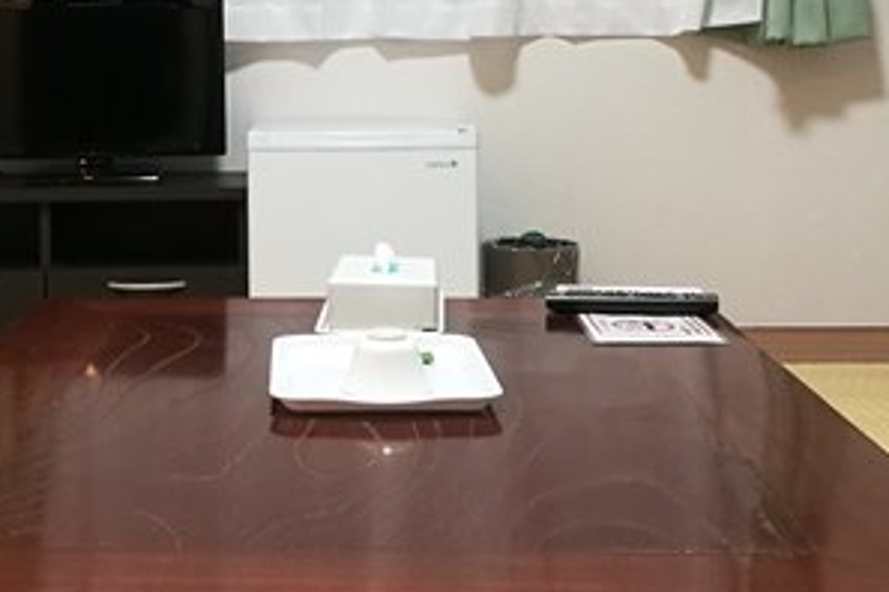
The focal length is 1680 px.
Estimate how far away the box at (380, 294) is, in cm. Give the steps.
Edges: (325, 292), (443, 292)
Physical size ~ 14.1 cm
Size in the image = 443 - 325 = 118 px
Depth = focal length * physical size / size in the image = 1680 * 14.1 / 118 = 200.7 cm
